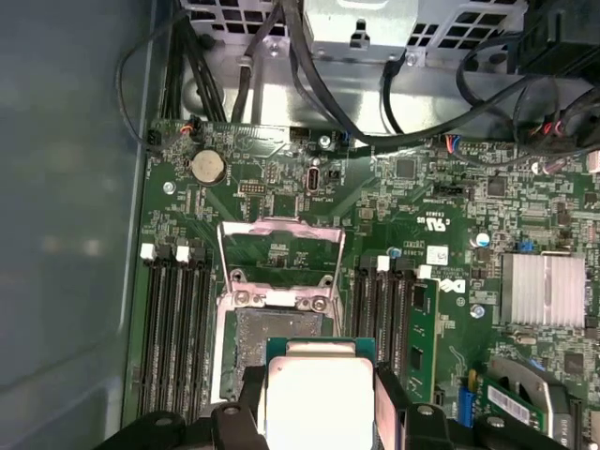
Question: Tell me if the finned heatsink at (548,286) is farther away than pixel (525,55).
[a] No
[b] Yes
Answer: [b] Yes

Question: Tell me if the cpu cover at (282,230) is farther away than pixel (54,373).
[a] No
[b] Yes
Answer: [b] Yes

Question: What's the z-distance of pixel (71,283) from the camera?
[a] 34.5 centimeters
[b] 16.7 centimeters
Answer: [b] 16.7 centimeters

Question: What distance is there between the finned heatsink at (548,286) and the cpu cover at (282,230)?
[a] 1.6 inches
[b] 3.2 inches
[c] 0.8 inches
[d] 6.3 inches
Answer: [d] 6.3 inches

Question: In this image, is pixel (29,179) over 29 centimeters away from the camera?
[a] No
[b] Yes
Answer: [a] No

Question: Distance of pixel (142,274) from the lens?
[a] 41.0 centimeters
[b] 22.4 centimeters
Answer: [b] 22.4 centimeters

